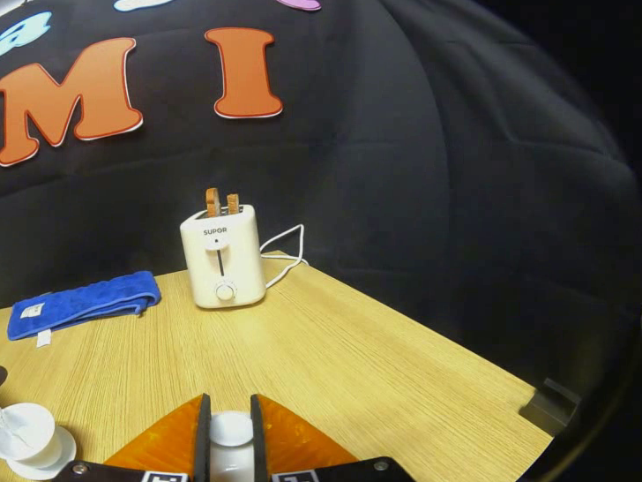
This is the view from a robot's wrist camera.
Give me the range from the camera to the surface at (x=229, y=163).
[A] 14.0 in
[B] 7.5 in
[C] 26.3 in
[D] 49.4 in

[C]

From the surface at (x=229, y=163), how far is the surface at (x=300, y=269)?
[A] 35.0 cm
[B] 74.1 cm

[A]

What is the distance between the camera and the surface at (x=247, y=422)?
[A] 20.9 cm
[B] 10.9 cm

[B]

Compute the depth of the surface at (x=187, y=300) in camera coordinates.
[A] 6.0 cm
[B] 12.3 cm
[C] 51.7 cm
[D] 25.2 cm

[C]

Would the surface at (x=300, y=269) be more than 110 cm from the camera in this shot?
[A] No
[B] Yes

[A]

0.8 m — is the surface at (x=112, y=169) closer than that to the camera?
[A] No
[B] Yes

[B]

